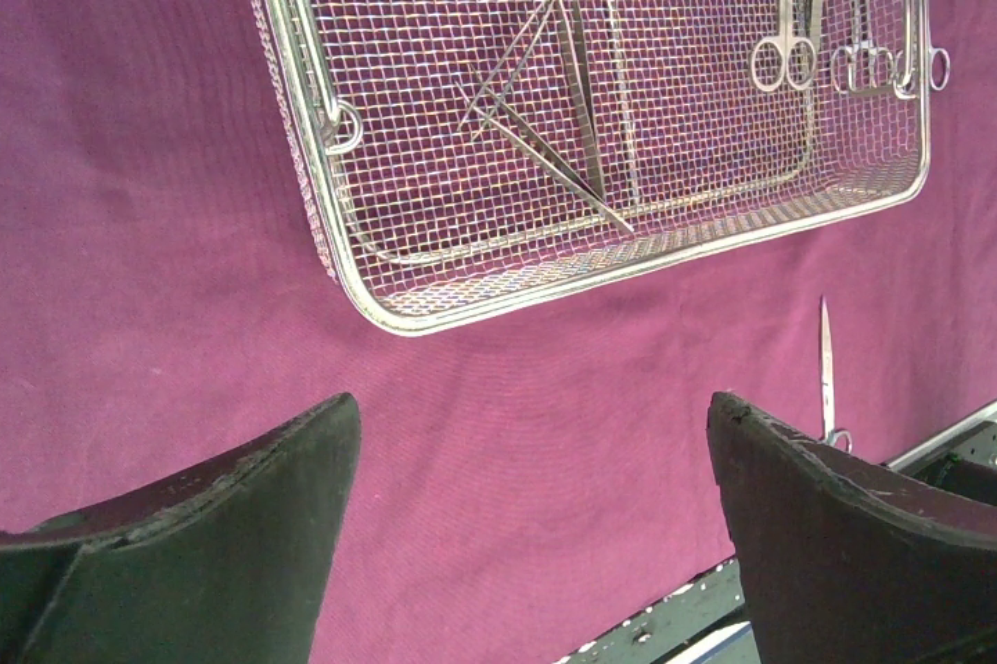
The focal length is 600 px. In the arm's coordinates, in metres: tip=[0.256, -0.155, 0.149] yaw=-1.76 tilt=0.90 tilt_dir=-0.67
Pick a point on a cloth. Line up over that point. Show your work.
Cloth: at (158, 328)
Where the gripper would land: (383, 344)
Offset right in the image: about -0.086 m
Offset up in the image: about 0.013 m
Image right, in the arm's axes = (cos(yaw), sin(yaw)) = (cos(-1.76), sin(-1.76)) = (-0.188, -0.982)
Image up, in the arm's axes = (-sin(yaw), cos(yaw)) = (0.982, -0.188)
Move = offset right * image right + offset up * image up = -0.086 * (-0.188, -0.982) + 0.013 * (0.982, -0.188) = (0.029, 0.082) m
New position = tip + move = (0.256, -0.155) + (0.029, 0.082) = (0.285, -0.073) m
Distance to move = sqrt(0.029^2 + 0.082^2) = 0.087 m
Lined up before the move (within 0.02 m)? 0.087 >= 0.02, so no
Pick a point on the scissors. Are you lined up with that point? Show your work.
Scissors: at (794, 47)
Where the gripper would land: (383, 344)
Offset right in the image: about 0.264 m
Offset up in the image: about 0.172 m
Image right, in the arm's axes = (cos(yaw), sin(yaw)) = (cos(-1.76), sin(-1.76)) = (-0.188, -0.982)
Image up, in the arm's axes = (-sin(yaw), cos(yaw)) = (0.982, -0.188)
Move = offset right * image right + offset up * image up = 0.264 * (-0.188, -0.982) + 0.172 * (0.982, -0.188) = (0.119, -0.292) m
New position = tip + move = (0.256, -0.155) + (0.119, -0.292) = (0.375, -0.447) m
Distance to move = sqrt(0.119^2 + (-0.292)^2) = 0.315 m
Lined up (within 0.02 m)? 0.315 >= 0.02, so no
